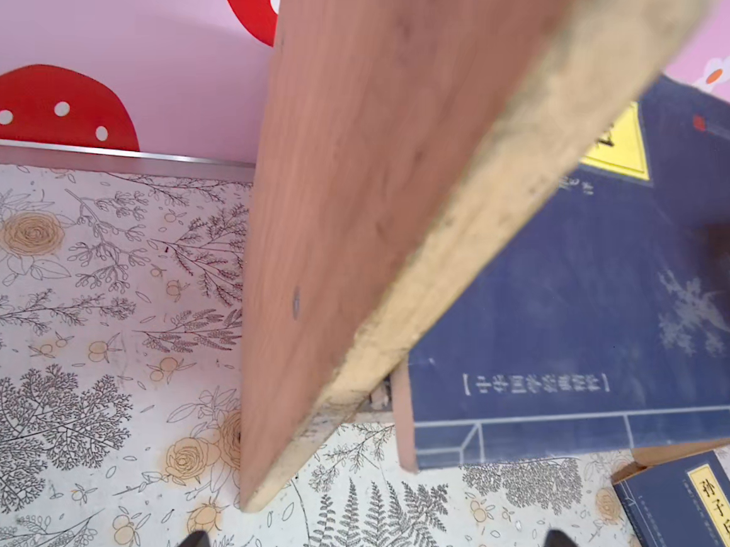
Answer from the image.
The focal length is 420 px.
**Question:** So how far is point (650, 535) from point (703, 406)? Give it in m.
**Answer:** Around 0.319 m.

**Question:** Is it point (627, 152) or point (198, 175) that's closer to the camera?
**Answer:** Point (627, 152).

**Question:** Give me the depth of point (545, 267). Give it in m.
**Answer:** Around 0.130 m.

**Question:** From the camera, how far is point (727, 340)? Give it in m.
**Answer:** Around 0.153 m.

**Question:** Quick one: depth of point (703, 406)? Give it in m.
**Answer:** Around 0.137 m.

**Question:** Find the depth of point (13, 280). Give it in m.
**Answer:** Around 0.315 m.

